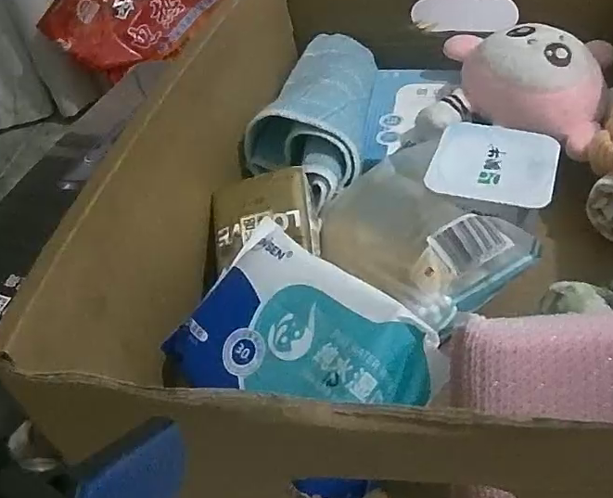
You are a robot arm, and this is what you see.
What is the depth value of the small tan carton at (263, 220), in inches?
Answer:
13.5 inches.
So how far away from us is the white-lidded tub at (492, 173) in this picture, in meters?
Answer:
0.328 meters.
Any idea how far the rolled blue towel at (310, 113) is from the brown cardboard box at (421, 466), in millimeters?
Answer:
243 millimeters.
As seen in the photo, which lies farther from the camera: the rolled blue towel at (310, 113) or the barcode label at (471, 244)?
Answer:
The rolled blue towel.
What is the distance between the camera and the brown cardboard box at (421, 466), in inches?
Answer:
7.8 inches.
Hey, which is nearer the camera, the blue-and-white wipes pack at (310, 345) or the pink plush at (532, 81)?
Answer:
The blue-and-white wipes pack.
